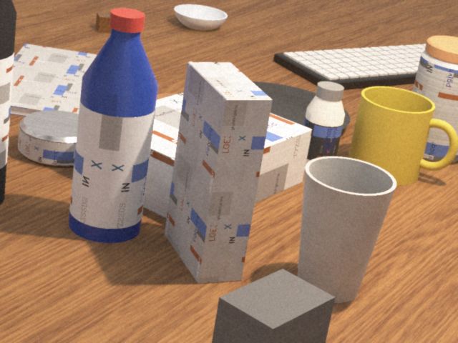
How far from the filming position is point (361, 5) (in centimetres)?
196.9

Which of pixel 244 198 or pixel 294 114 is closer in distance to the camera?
pixel 244 198

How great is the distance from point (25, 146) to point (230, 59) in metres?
0.508

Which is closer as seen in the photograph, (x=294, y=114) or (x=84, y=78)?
(x=84, y=78)

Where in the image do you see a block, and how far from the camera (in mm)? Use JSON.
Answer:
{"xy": [103, 23], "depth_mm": 1559}

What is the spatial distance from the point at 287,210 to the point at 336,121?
0.138 meters

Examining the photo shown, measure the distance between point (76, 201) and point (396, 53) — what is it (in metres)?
0.816

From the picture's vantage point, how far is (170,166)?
1.004 metres

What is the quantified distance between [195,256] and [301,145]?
0.253m

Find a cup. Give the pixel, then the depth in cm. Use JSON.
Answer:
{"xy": [341, 222], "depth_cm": 88.0}

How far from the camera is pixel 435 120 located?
3.860ft

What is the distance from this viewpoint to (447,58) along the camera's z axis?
3.996 feet

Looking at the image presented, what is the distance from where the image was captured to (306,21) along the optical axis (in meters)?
1.803

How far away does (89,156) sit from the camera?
0.932 metres

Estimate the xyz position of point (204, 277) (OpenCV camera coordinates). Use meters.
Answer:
(-0.022, 0.093, 0.915)

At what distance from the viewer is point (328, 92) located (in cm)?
115.2

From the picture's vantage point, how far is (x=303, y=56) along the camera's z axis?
154.6cm

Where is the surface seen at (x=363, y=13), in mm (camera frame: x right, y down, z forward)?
(246, -289, 1909)
